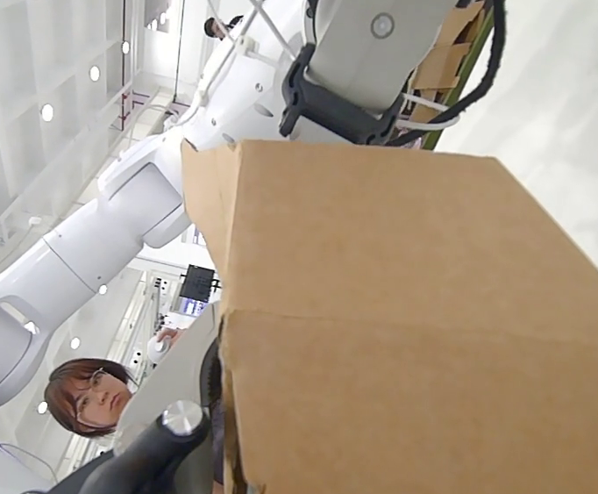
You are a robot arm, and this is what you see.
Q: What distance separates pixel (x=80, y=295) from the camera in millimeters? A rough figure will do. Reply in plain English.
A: 461 millimeters.
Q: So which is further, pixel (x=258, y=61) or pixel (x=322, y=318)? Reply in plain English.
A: That's pixel (x=258, y=61).
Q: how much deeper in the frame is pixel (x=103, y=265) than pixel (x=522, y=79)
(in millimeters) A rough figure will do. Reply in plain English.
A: 82 millimeters more distance.
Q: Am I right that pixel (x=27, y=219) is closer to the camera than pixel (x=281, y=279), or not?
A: no
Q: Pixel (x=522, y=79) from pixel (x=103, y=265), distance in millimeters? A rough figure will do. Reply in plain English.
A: Around 456 millimeters, point to point.
